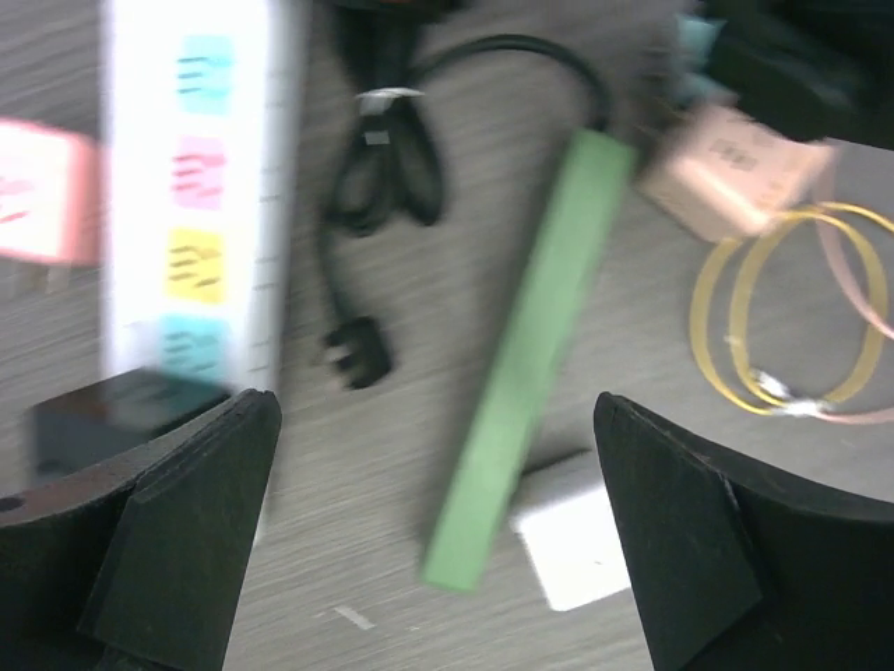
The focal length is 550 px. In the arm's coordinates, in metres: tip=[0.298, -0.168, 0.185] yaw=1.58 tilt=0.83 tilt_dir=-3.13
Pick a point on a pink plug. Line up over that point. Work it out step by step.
Pink plug: at (42, 189)
Going straight down, the gripper lands at: (439, 357)
Error right in the picture ≈ -0.180 m
Error up in the picture ≈ 0.082 m
Picture right, in the arm's axes = (cos(yaw), sin(yaw)) = (cos(1.58), sin(1.58)) = (-0.009, 1.000)
Picture up, in the arm's axes = (-sin(yaw), cos(yaw)) = (-1.000, -0.009)
Move = error right * picture right + error up * picture up = -0.180 * (-0.009, 1.000) + 0.082 * (-1.000, -0.009) = (-0.080, -0.181) m
Goal = tip + move = (0.298, -0.168) + (-0.080, -0.181) = (0.218, -0.349) m
Length of the move = sqrt((-0.080)^2 + (-0.181)^2) = 0.198 m
Lined up before the move (within 0.02 m)? 0.198 >= 0.02, so no
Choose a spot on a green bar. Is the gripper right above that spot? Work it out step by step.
Green bar: at (538, 336)
Going straight down, the gripper lands at: (439, 357)
Error right in the picture ≈ 0.048 m
Error up in the picture ≈ 0.014 m
Picture right, in the arm's axes = (cos(yaw), sin(yaw)) = (cos(1.58), sin(1.58)) = (-0.009, 1.000)
Picture up, in the arm's axes = (-sin(yaw), cos(yaw)) = (-1.000, -0.009)
Move = error right * picture right + error up * picture up = 0.048 * (-0.009, 1.000) + 0.014 * (-1.000, -0.009) = (-0.014, 0.048) m
Goal = tip + move = (0.298, -0.168) + (-0.014, 0.048) = (0.284, -0.120) m
Length of the move = sqrt((-0.014)^2 + 0.048^2) = 0.050 m
Lined up (within 0.02 m)? 0.050 >= 0.02, so no
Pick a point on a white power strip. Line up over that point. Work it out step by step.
White power strip: at (196, 196)
Going straight down, the gripper lands at: (439, 357)
Error right in the picture ≈ -0.108 m
Error up in the picture ≈ 0.078 m
Picture right, in the arm's axes = (cos(yaw), sin(yaw)) = (cos(1.58), sin(1.58)) = (-0.009, 1.000)
Picture up, in the arm's axes = (-sin(yaw), cos(yaw)) = (-1.000, -0.009)
Move = error right * picture right + error up * picture up = -0.108 * (-0.009, 1.000) + 0.078 * (-1.000, -0.009) = (-0.077, -0.109) m
Goal = tip + move = (0.298, -0.168) + (-0.077, -0.109) = (0.221, -0.277) m
Length of the move = sqrt((-0.077)^2 + (-0.109)^2) = 0.133 m
Lined up before the move (within 0.02 m)? 0.133 >= 0.02, so no
